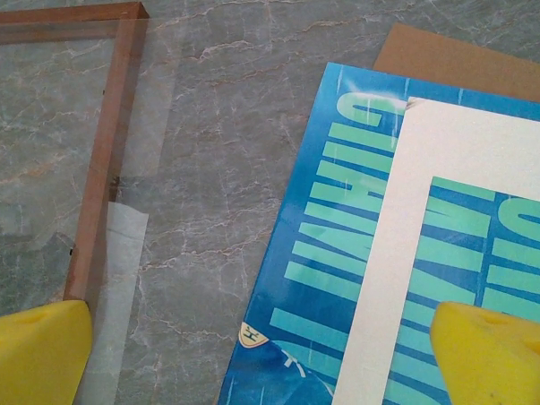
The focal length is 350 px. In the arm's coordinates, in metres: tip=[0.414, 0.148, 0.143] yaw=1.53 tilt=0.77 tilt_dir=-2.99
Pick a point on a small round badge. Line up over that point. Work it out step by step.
Small round badge: at (252, 335)
Going straight down, the gripper lands at: (300, 305)
Gap right in the picture: about -0.028 m
Gap up in the picture: about -0.017 m
Picture right, in the arm's axes = (cos(yaw), sin(yaw)) = (cos(1.53), sin(1.53)) = (0.041, 0.999)
Picture up, in the arm's axes = (-sin(yaw), cos(yaw)) = (-0.999, 0.041)
Move = gap right * picture right + gap up * picture up = -0.028 * (0.041, 0.999) + (-0.017) * (-0.999, 0.041) = (0.016, -0.029) m
New position = tip + move = (0.414, 0.148) + (0.016, -0.029) = (0.430, 0.119) m
Length of the move = sqrt(0.016^2 + (-0.029)^2) = 0.033 m
Already lined up (within 0.02 m)? 0.033 >= 0.02, so no
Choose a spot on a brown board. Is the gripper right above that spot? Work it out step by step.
Brown board: at (445, 56)
Going straight down, the gripper lands at: (300, 305)
Gap right in the picture: about 0.105 m
Gap up in the picture: about 0.159 m
Picture right, in the arm's axes = (cos(yaw), sin(yaw)) = (cos(1.53), sin(1.53)) = (0.041, 0.999)
Picture up, in the arm's axes = (-sin(yaw), cos(yaw)) = (-0.999, 0.041)
Move = gap right * picture right + gap up * picture up = 0.105 * (0.041, 0.999) + 0.159 * (-0.999, 0.041) = (-0.155, 0.111) m
New position = tip + move = (0.414, 0.148) + (-0.155, 0.111) = (0.259, 0.259) m
Length of the move = sqrt((-0.155)^2 + 0.111^2) = 0.191 m
Lined up (within 0.02 m)? 0.191 >= 0.02, so no
